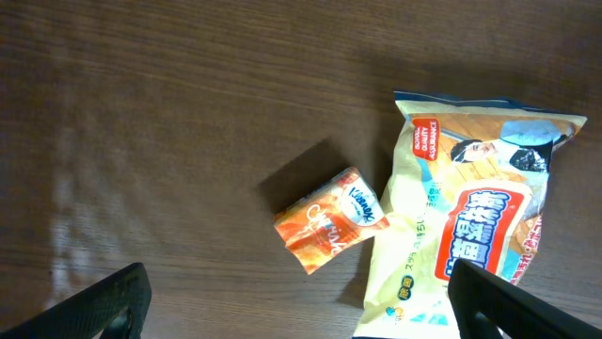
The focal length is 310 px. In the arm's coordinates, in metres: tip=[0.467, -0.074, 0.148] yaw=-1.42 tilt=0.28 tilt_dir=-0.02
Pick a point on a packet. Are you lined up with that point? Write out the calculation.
Packet: pixel (463, 199)
Spot straight below the gripper: (291, 177)
Error right in the picture: about 0.125 m
Error up in the picture: about -0.009 m
Picture right, in the arm's axes = (cos(yaw), sin(yaw)) = (cos(-1.42), sin(-1.42)) = (0.150, -0.989)
Picture up, in the arm's axes = (-sin(yaw), cos(yaw)) = (0.989, 0.150)
Move = error right * picture right + error up * picture up = 0.125 * (0.150, -0.989) + (-0.009) * (0.989, 0.150) = (0.010, -0.125) m
New position = tip + move = (0.467, -0.074) + (0.010, -0.125) = (0.477, -0.199) m
Distance to move = sqrt(0.010^2 + (-0.125)^2) = 0.125 m
Lined up (within 0.02 m)? 0.125 >= 0.02, so no
